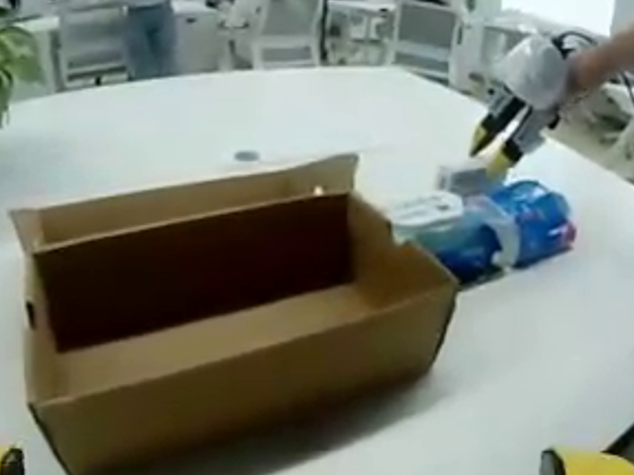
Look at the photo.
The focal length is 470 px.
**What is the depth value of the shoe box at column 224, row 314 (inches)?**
about 16.1 inches

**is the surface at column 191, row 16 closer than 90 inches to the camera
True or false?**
false

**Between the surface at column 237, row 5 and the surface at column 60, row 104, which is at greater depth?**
the surface at column 237, row 5

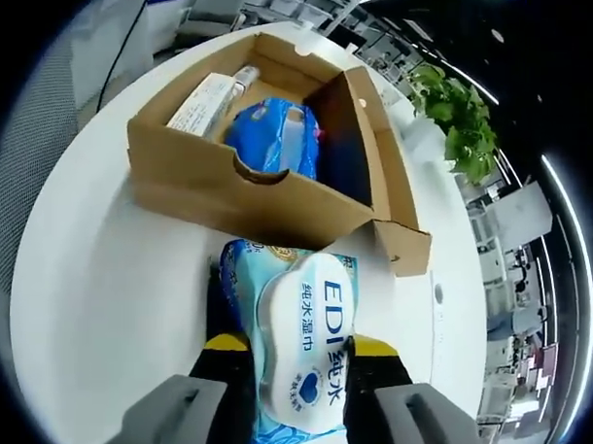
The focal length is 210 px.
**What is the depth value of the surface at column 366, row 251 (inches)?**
about 9.5 inches

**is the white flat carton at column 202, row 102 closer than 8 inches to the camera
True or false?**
true

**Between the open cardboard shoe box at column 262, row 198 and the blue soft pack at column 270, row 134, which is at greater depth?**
the blue soft pack

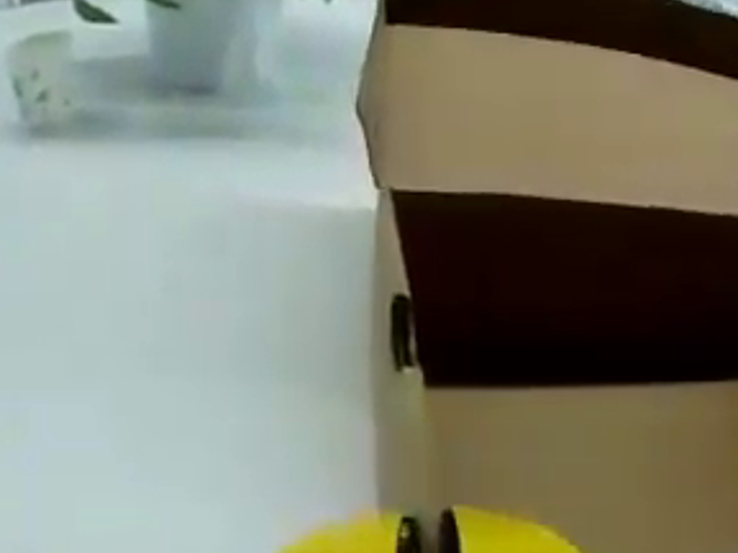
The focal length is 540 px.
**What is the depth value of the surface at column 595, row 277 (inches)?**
about 9.1 inches

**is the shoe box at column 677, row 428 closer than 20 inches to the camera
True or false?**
true

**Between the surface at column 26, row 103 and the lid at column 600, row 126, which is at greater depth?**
the surface at column 26, row 103

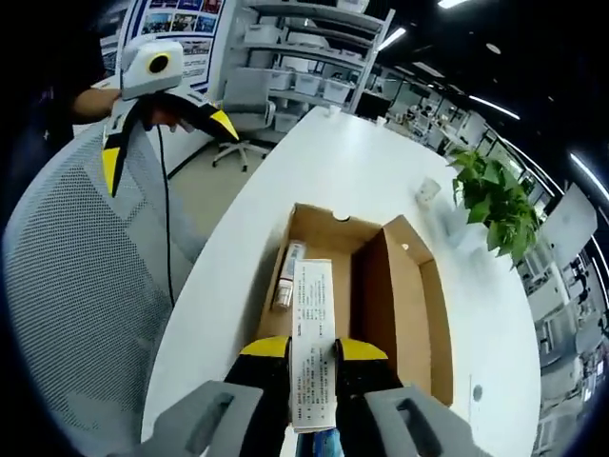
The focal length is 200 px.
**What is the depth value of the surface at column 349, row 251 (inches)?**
about 15.0 inches

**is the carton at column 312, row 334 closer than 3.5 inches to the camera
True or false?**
false

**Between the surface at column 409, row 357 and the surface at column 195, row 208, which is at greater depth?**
the surface at column 195, row 208

